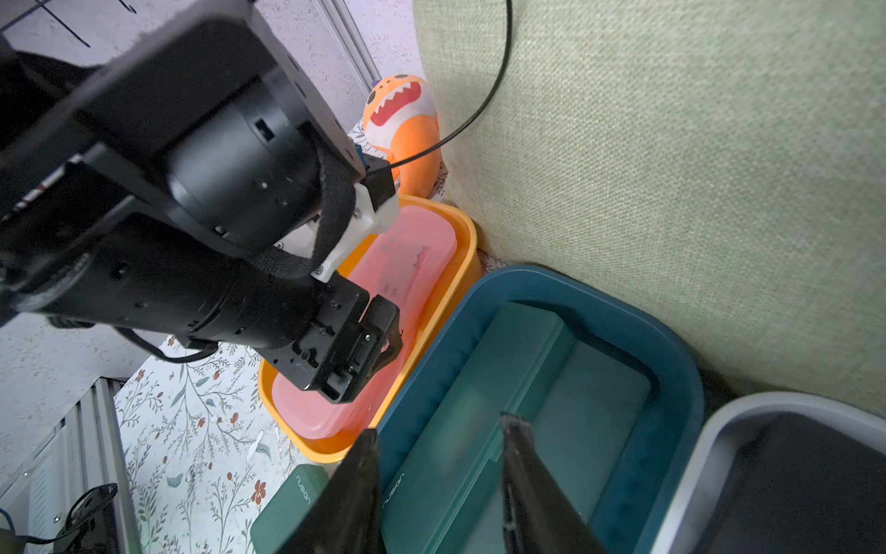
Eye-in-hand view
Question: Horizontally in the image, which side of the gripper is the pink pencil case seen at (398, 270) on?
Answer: left

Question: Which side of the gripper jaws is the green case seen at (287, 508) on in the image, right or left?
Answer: left

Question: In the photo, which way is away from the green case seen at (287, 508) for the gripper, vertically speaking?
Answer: up

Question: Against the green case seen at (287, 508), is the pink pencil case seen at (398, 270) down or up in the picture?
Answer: up

